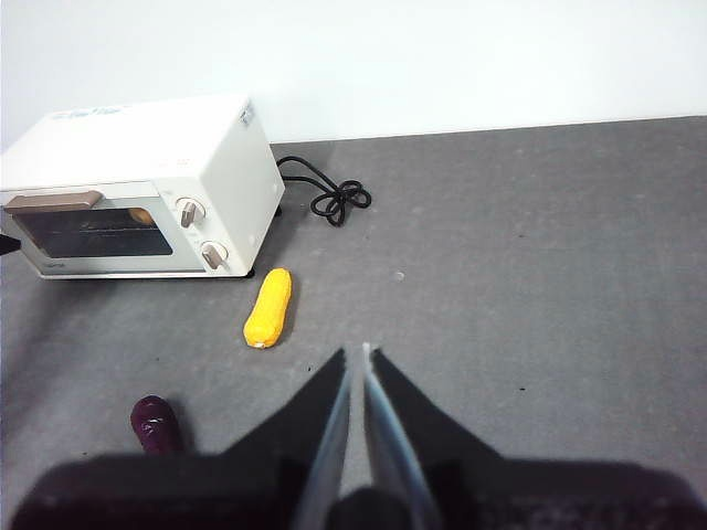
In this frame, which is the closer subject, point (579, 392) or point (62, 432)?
point (579, 392)

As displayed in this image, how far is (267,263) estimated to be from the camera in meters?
0.758

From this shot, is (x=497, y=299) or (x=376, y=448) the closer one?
(x=376, y=448)

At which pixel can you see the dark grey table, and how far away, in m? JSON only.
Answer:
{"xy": [530, 244], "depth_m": 0.687}

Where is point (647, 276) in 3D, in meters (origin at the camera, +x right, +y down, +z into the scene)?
(0.349, 0.016, 0.613)

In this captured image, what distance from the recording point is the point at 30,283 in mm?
824

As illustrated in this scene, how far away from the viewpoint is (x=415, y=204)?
2.605 ft

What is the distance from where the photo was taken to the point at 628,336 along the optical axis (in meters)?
0.562

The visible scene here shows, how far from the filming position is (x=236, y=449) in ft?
0.261

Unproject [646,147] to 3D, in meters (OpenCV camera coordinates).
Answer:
(0.447, -0.183, 0.788)

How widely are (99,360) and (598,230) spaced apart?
0.701m

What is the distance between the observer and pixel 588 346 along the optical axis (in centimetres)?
56.2

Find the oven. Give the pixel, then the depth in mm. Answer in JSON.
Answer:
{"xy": [145, 155], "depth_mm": 635}

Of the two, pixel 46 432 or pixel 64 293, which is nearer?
pixel 46 432

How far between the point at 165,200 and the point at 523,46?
0.592m

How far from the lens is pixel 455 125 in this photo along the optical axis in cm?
91.5

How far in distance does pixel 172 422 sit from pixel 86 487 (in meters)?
0.566

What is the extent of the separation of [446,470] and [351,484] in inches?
19.05

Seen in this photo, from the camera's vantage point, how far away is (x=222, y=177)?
25.17 inches
